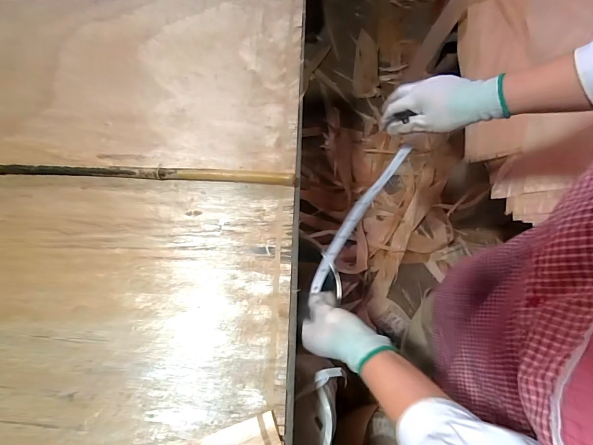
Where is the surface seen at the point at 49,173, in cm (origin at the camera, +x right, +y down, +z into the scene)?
(-37.3, -7.4, 51.6)

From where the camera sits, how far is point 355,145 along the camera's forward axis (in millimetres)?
1478

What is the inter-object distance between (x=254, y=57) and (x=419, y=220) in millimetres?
933

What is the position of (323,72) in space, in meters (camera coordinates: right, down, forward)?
(0.129, -0.724, 1.645)

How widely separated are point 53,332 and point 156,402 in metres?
0.168

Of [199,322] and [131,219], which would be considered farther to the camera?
[131,219]

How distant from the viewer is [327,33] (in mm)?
1688

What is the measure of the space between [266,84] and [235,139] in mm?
112

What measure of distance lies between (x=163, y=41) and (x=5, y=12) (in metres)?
0.361

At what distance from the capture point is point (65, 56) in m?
0.615

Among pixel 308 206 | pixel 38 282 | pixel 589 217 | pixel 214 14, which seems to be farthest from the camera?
pixel 308 206

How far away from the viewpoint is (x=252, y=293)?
1.493ft

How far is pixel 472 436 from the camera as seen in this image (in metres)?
0.287

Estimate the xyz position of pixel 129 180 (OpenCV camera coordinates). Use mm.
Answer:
(-251, -64, 513)

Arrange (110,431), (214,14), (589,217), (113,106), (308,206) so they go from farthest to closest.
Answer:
(308,206) > (214,14) > (113,106) > (110,431) > (589,217)

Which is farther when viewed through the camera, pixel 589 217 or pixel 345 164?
pixel 345 164

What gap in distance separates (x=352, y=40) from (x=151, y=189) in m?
1.529

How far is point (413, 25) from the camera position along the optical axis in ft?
5.310

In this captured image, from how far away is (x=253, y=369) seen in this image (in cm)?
42.2

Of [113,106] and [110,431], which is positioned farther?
[113,106]

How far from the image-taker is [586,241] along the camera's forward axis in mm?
240

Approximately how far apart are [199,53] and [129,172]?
258 mm

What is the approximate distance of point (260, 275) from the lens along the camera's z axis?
464 millimetres
